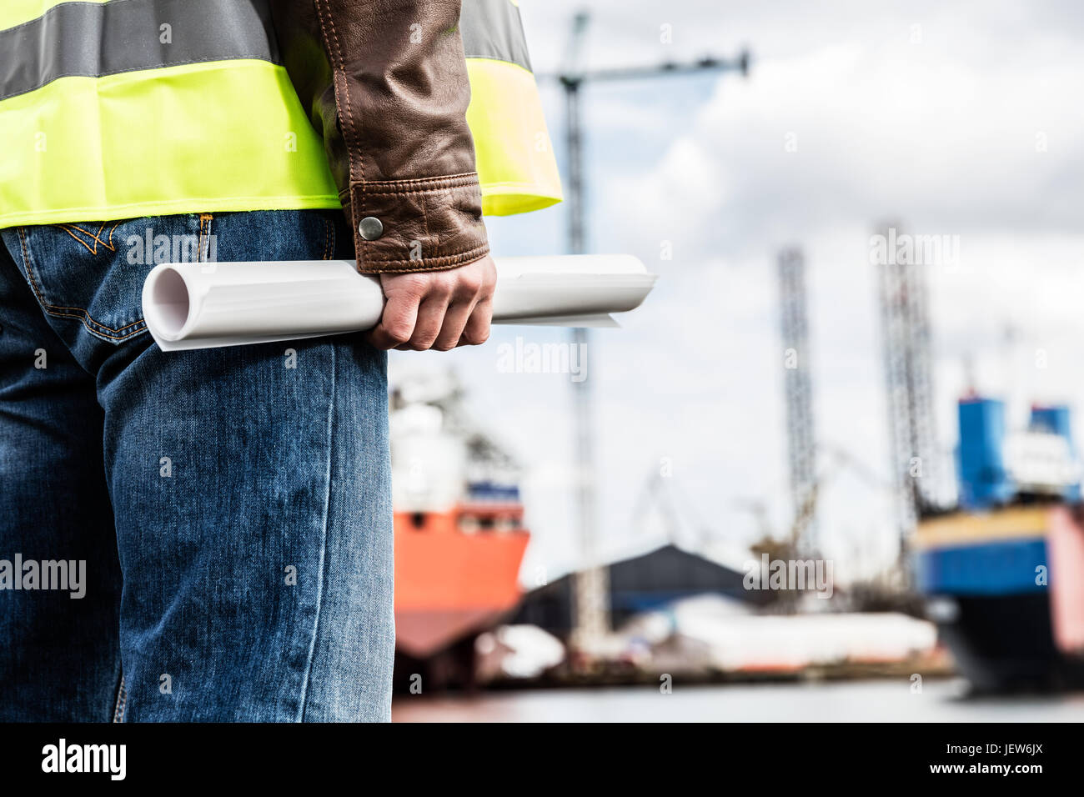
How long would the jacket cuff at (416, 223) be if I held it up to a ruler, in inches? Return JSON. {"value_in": 4.6}
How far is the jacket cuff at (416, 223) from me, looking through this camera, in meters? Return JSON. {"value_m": 1.290}
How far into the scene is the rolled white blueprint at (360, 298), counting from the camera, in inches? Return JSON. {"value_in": 51.0}
